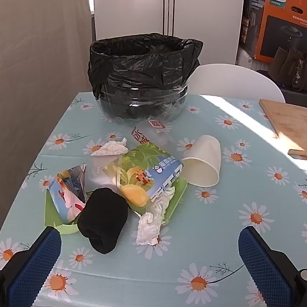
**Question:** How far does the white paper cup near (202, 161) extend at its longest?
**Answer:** 10.0 centimeters

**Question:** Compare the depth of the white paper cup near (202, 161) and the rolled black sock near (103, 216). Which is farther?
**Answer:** The white paper cup

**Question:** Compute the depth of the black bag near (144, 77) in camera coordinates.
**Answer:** 40.9 centimeters

